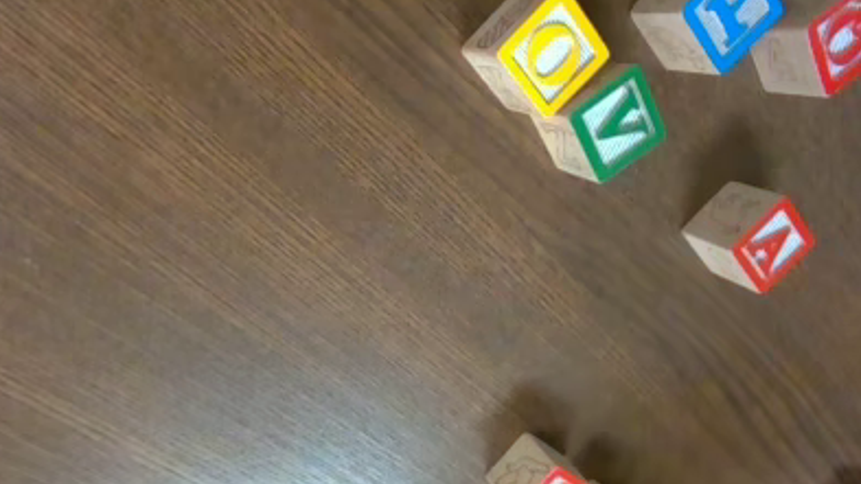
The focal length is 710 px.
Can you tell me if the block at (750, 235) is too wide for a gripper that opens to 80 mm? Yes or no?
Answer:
No
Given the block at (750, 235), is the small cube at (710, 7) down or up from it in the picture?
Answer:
up
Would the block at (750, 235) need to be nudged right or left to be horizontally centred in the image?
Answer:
left
